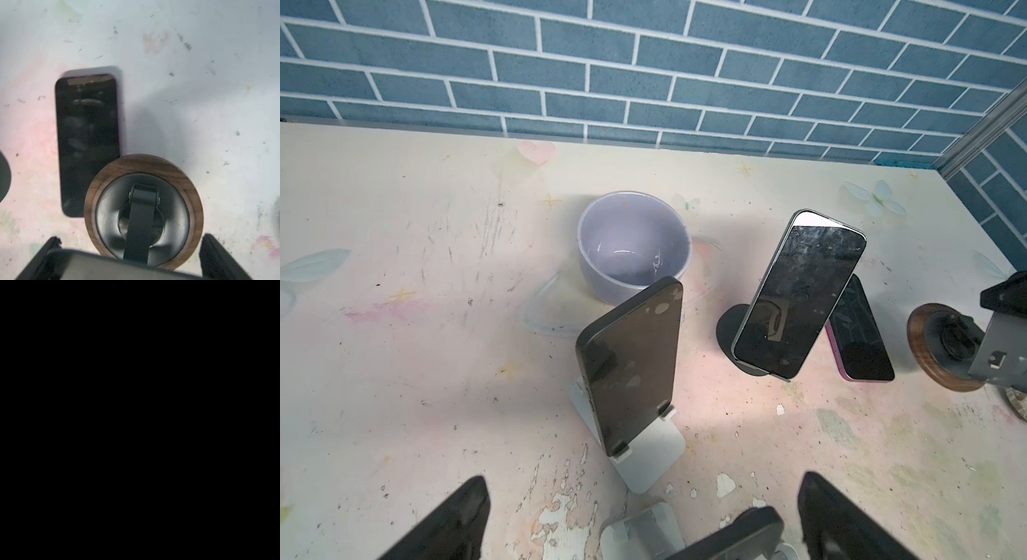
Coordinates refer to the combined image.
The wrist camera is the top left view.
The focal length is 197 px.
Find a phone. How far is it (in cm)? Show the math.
Location: (89, 141)
Endpoints: (57, 144), (120, 141)
Size in the image = sqrt((120 - 57)^2 + (144 - 141)^2) = 63 px
Actual size: about 7.0 cm
Distance = focal length * actual size / size in the image = 197 * 7.0 / 63 = 21.9 cm
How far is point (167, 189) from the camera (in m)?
0.127
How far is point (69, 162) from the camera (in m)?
0.218
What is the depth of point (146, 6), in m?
0.216
